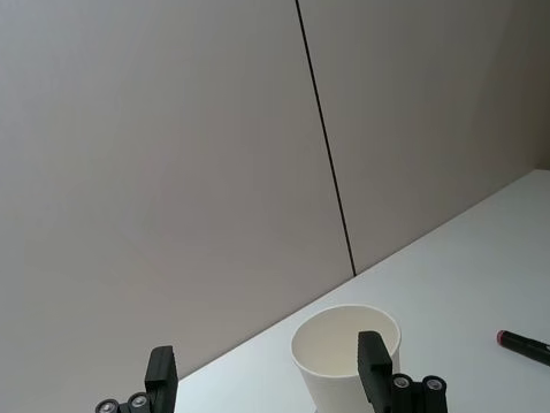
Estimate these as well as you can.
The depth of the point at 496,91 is 71.9cm.
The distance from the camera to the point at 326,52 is 54.1cm.
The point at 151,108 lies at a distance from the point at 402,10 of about 35.4cm.
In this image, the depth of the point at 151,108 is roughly 44.5cm.
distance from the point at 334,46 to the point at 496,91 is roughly 32.4cm
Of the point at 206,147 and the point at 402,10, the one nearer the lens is the point at 206,147.
